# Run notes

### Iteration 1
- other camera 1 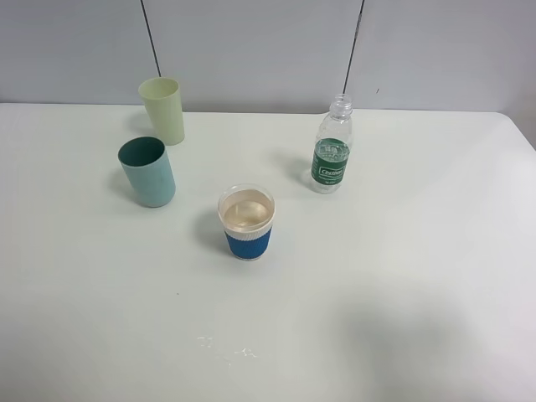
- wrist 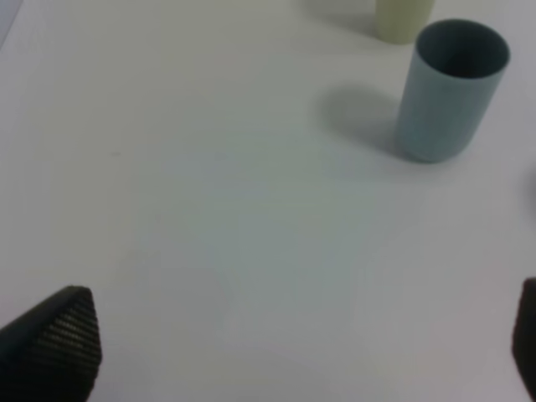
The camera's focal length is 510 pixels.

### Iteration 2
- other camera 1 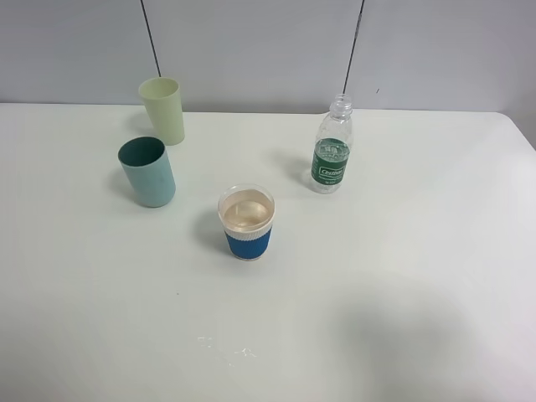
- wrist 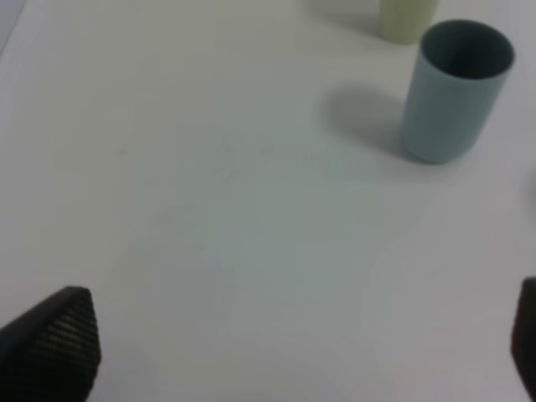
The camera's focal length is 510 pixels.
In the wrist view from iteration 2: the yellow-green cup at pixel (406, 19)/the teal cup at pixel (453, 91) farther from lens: The yellow-green cup
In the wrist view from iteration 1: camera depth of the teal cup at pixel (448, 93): 38.6cm
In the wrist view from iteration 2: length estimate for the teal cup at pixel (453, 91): 11.7cm
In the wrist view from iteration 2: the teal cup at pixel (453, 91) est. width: 6.7cm
